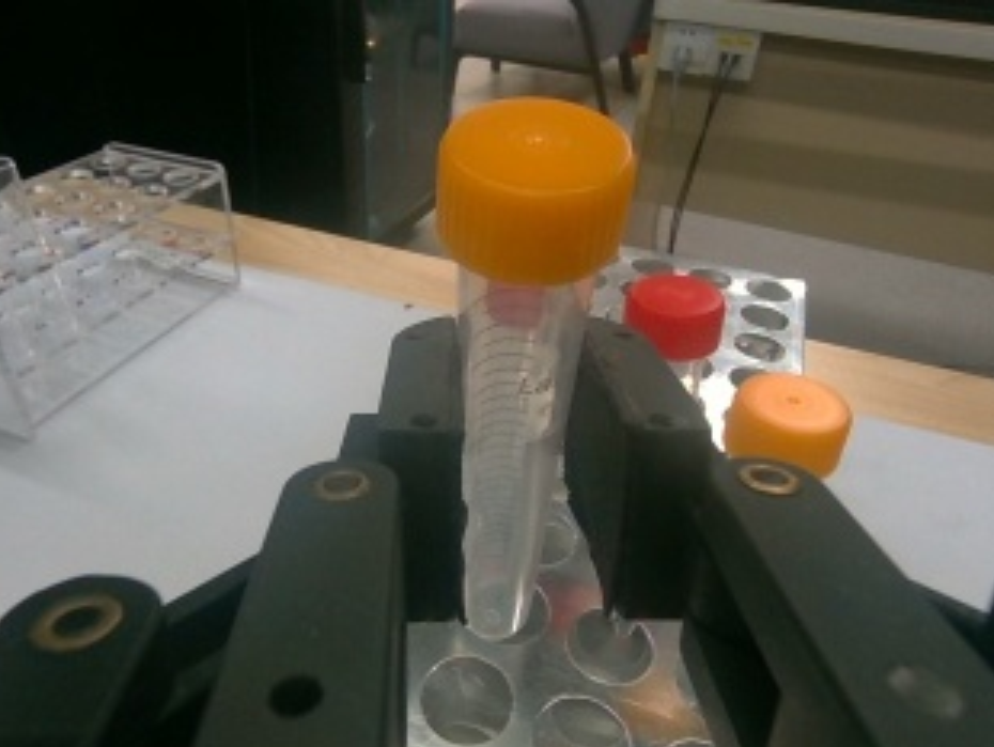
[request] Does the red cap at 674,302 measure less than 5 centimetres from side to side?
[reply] Yes.
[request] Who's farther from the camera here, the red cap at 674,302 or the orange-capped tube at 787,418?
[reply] The red cap is the farther one.
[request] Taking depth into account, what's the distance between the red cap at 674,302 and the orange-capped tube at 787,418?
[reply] About 35 millimetres.
